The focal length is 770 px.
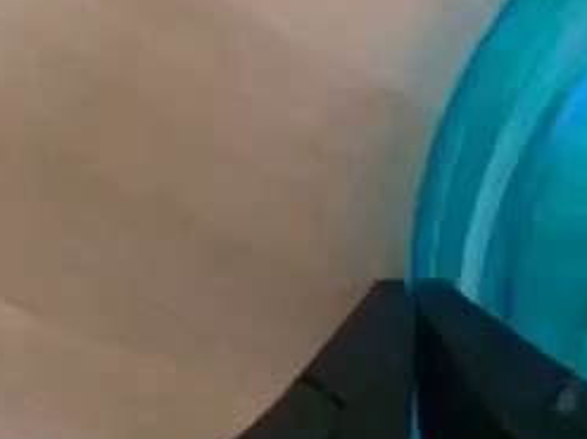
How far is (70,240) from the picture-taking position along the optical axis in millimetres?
97

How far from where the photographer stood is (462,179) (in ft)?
0.35

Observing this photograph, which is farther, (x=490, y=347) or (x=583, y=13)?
(x=583, y=13)

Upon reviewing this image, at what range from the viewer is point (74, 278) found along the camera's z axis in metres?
0.10

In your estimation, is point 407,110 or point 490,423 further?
point 407,110

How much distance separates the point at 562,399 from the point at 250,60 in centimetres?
5.5

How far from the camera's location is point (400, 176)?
105 millimetres

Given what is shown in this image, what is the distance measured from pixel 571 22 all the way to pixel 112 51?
62 mm

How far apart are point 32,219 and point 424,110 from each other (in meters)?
0.05

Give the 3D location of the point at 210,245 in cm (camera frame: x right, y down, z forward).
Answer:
(-1.1, 0.3, 10.1)

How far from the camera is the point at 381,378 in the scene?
75mm

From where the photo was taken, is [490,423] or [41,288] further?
[41,288]

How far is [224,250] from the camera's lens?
0.10 meters

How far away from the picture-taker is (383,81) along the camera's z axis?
0.333ft

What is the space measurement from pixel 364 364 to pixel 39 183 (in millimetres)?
46

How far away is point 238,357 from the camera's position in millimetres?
106

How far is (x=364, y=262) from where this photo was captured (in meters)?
0.11

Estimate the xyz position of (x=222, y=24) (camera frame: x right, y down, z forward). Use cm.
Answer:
(-0.9, -2.4, 9.5)

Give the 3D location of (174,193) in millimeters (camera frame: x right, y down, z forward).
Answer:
(-15, -3, 99)

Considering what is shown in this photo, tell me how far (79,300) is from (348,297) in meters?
0.04
